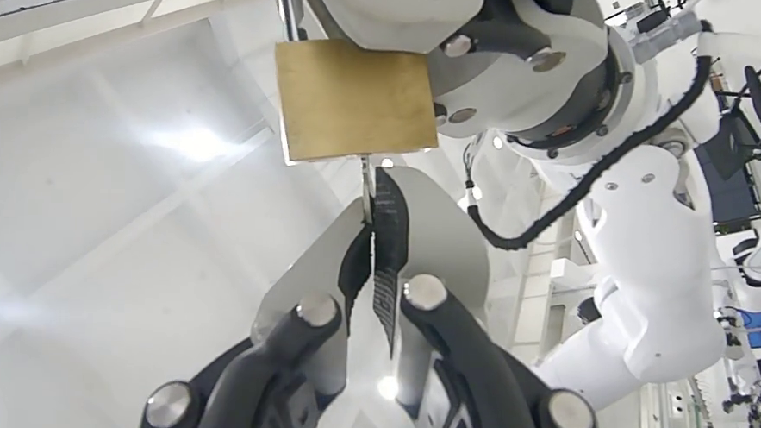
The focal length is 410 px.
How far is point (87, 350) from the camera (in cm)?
238.0
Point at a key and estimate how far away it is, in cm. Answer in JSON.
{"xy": [368, 191], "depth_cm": 14.0}
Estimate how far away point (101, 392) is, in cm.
236.4
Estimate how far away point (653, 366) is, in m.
0.396
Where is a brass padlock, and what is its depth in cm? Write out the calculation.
Position in the image: (357, 100)
Opposite edges: (280, 102), (430, 91)
Size in the image = √((430 − 280)² + (102 − 91)²) = 150 px
Real size ≈ 4.5 cm
Distance from the camera = focal length × real size / size in the image = 410 × 4.5 / 150 = 12.3 cm
